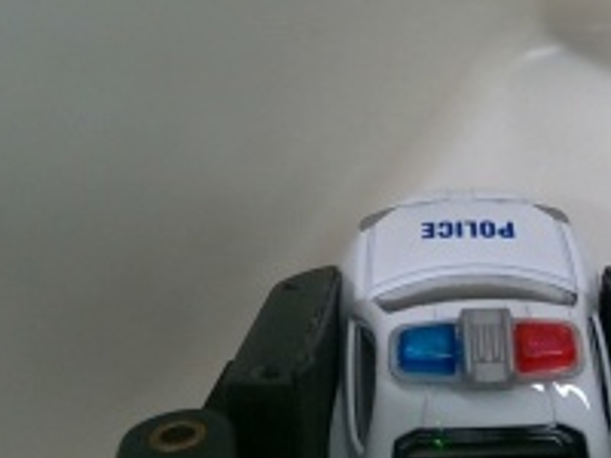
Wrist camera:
please estimate depth for the point at (x=410, y=279)
(a) 8.0 cm (b) 14.1 cm
a

Which is at less depth: the white plastic tub at (x=117, y=148) or the point at (x=423, y=114)?
(a) the point at (x=423, y=114) (b) the white plastic tub at (x=117, y=148)
b

Identify the one closer to the camera: the point at (x=38, y=349) or the point at (x=255, y=413).
(a) the point at (x=38, y=349) (b) the point at (x=255, y=413)
b

Estimate depth: the point at (x=221, y=68).
(a) 2.8 cm (b) 5.1 cm (c) 9.1 cm
c

Camera-to-point at (x=282, y=236) range?
(a) 12.2 cm (b) 6.9 cm
a

Is the point at (x=255, y=209) less than 20 cm from the camera?
(a) Yes (b) No
a

Measure how far the white plastic tub at (x=117, y=148) and the point at (x=255, y=413) are from each other.
(a) 2.1 cm (b) 12.2 cm (c) 6.7 cm (d) 3.7 cm
d

